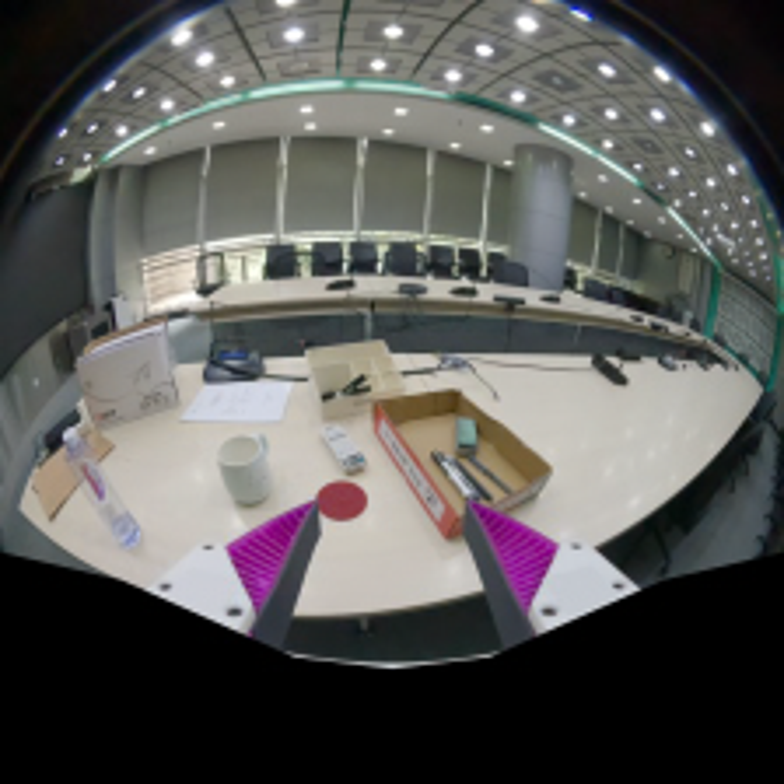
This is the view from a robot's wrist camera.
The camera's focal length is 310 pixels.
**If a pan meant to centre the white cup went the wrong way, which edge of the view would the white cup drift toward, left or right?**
left

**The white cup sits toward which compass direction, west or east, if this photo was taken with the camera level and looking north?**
west

